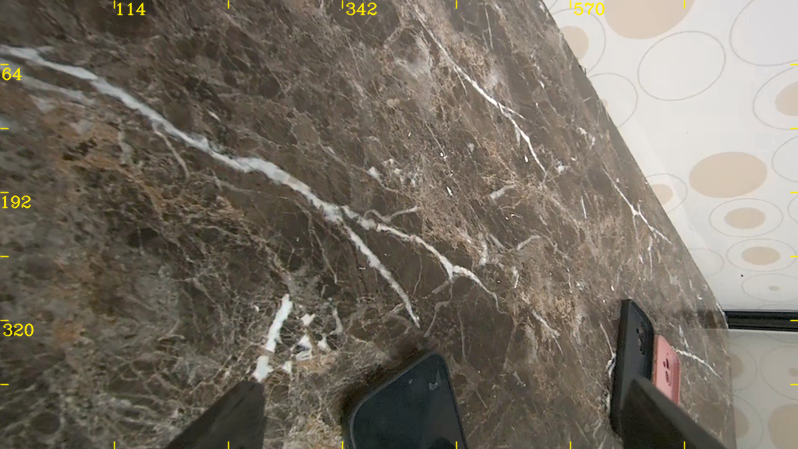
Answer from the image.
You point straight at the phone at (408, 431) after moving 0.02 meters to the left and 0.13 meters down.
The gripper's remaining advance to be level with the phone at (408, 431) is 0.07 meters.
